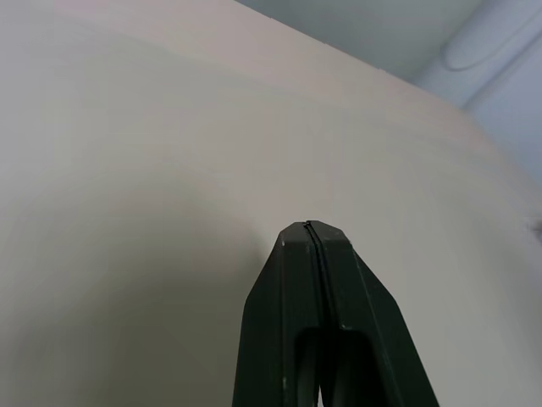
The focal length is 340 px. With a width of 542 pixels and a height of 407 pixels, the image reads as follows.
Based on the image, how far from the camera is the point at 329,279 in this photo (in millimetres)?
66

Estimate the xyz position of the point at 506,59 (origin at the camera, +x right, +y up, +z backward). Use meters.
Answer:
(0.551, 0.341, -0.772)

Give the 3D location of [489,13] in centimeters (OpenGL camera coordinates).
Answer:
(51.6, 45.4, -77.9)

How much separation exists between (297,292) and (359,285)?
1.3 cm

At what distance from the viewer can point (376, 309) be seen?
63 mm

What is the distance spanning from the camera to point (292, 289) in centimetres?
6.4

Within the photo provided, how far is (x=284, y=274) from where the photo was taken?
67 mm

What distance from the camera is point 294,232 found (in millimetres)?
81

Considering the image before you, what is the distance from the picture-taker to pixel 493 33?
2.563 feet

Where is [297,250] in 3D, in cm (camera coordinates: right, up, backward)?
(0.6, -1.0, -7.2)

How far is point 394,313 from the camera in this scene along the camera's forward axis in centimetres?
6.3

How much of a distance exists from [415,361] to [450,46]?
38.22 inches

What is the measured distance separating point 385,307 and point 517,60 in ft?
3.15

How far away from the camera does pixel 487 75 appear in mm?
795

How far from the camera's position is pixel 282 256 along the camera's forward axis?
2.80 inches

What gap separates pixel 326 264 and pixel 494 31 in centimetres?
97.5
